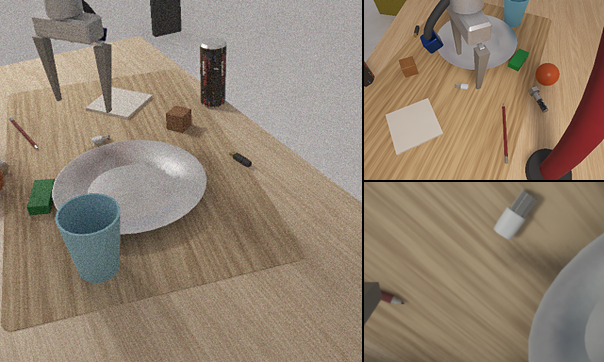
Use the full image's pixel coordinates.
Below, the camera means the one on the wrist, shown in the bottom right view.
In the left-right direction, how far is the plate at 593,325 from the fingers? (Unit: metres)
0.086 metres right
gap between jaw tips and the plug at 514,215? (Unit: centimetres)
approximately 7.2 centimetres
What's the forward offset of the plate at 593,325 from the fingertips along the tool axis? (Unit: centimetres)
approximately 7.6 centimetres
